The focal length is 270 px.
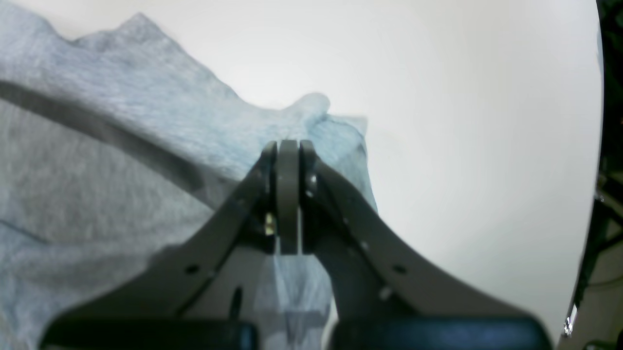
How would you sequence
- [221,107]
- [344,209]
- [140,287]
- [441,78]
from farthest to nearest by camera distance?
[441,78] > [221,107] > [344,209] > [140,287]

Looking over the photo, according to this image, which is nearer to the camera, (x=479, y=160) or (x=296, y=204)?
(x=296, y=204)

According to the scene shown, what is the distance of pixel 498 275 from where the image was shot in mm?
291

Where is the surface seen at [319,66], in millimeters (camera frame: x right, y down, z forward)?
(6, -96, 235)

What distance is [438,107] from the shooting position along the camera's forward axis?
0.275m

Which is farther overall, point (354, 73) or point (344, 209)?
point (354, 73)

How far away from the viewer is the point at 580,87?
0.351 meters

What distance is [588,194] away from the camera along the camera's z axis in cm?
34.6

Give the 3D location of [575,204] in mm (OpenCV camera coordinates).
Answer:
(337, 37, 337)

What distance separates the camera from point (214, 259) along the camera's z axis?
2.35 inches

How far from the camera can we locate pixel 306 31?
0.233 metres

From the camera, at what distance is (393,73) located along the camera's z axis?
260 millimetres

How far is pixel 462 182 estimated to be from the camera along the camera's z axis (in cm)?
28.1

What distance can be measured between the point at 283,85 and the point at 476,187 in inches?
9.04

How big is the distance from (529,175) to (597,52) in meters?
0.233

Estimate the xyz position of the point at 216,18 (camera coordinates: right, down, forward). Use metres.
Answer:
(-0.076, -0.125, 0.211)

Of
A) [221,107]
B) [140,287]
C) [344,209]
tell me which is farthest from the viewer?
[221,107]

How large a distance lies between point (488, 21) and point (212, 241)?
1.253ft

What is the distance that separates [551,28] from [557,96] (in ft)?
0.292

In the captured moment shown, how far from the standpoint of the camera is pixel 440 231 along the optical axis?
269mm

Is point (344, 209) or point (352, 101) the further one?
point (352, 101)

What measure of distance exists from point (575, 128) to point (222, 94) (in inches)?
17.10

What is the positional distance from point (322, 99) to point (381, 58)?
0.258ft
